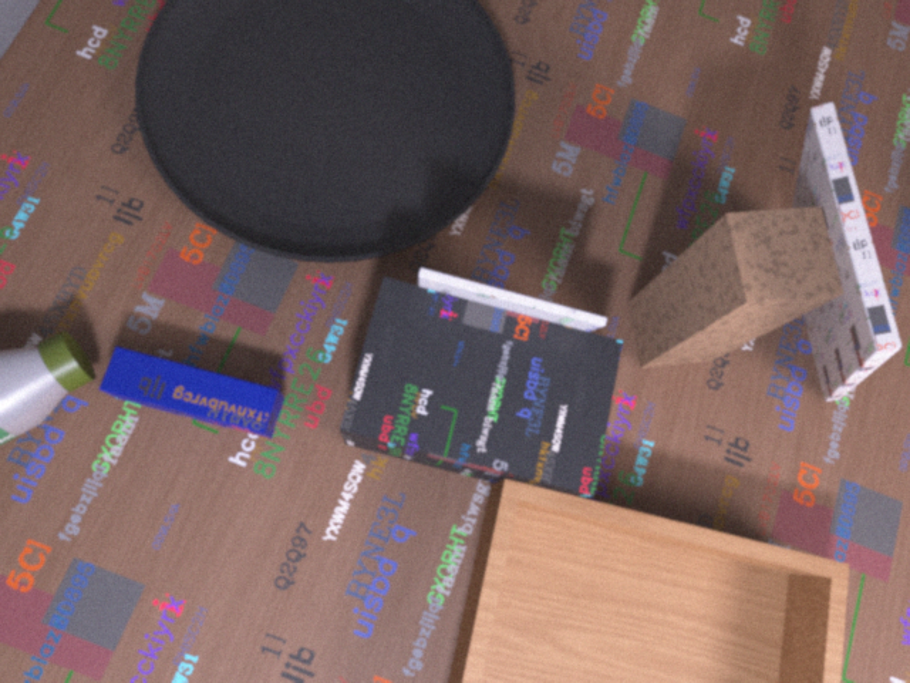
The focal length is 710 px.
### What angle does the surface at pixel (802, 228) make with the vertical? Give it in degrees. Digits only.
90

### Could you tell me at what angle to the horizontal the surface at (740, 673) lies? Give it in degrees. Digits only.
0

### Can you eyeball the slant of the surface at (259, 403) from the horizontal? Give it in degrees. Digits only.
0

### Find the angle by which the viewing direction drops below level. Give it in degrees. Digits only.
74

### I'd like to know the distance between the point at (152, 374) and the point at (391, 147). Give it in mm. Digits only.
199

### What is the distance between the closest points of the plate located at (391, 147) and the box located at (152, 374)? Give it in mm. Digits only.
76

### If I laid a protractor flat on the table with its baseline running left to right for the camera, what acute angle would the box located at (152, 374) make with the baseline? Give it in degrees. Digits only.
14

